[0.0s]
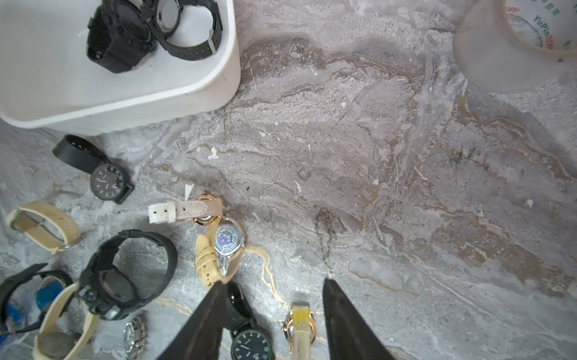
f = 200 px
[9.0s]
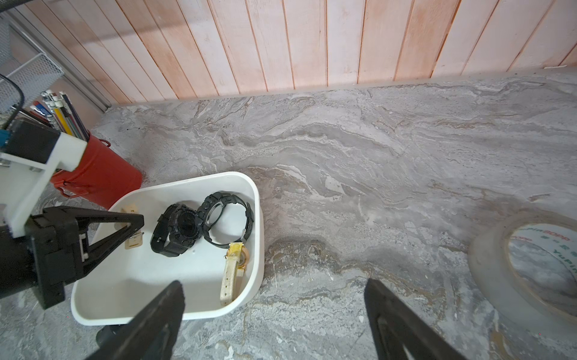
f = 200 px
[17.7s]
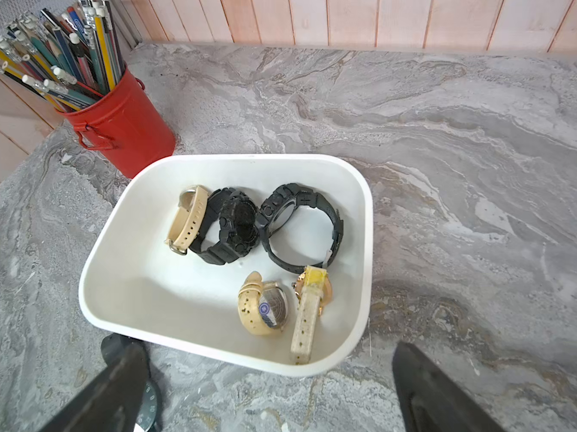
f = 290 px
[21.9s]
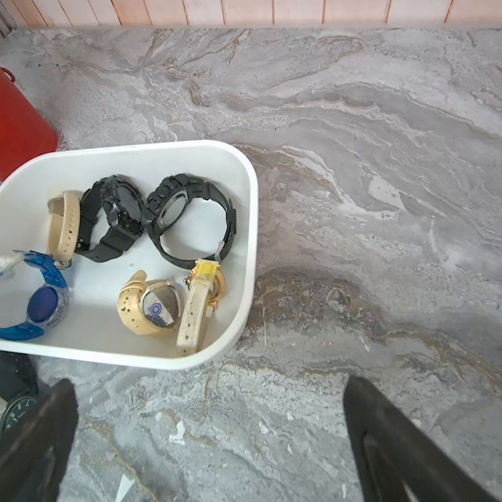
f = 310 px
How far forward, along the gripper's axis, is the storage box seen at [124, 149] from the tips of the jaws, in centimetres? 22.4
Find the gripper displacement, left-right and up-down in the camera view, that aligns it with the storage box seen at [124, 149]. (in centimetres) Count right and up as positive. [-8.6, +1.2]
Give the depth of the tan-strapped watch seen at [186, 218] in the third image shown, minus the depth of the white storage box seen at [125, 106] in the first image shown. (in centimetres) 12.6
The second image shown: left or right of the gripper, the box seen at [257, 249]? left
